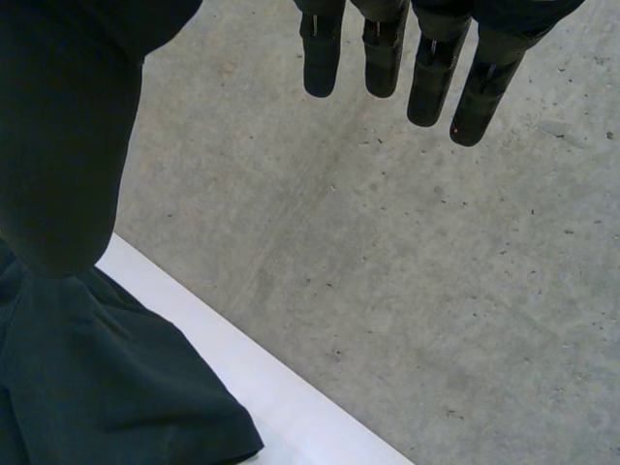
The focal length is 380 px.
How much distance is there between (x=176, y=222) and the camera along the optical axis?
0.758 meters

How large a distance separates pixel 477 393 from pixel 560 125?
0.436 m

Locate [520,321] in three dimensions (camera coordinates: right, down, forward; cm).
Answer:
(33.2, 14.2, 58.7)

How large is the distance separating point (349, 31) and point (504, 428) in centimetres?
70.6

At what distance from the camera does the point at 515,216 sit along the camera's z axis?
58.9 centimetres

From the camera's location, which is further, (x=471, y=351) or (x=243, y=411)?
(x=471, y=351)

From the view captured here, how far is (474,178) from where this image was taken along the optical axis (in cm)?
60.7

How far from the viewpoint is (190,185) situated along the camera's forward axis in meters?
0.751

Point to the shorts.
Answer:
(98, 388)

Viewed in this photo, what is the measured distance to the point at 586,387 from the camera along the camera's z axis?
22.18 inches

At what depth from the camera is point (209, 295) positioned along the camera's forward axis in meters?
0.736

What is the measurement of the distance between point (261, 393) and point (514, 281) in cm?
42.7

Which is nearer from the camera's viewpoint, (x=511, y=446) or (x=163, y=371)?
(x=163, y=371)

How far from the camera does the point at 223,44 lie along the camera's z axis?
735 millimetres

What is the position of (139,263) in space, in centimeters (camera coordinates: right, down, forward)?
(-32.7, 6.6, 74.4)

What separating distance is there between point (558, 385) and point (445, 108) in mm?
465

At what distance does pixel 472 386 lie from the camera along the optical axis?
60.7 centimetres
